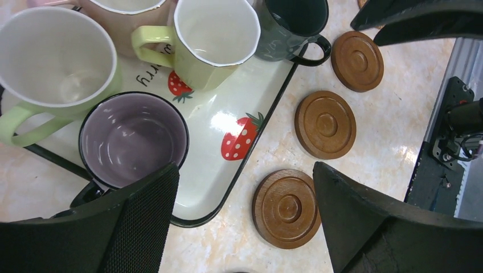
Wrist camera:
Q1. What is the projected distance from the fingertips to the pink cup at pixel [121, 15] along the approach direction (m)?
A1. ~0.123 m

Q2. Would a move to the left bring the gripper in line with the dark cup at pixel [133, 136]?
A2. yes

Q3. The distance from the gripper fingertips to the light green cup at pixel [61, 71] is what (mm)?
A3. ~242 mm

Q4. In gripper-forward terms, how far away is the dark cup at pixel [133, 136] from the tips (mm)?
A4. ~104 mm

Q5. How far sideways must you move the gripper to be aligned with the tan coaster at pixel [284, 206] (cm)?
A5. right 5.5 cm

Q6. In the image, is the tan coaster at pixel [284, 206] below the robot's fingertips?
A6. yes

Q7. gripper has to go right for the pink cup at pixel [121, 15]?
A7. no

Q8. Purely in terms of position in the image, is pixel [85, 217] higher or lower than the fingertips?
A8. lower

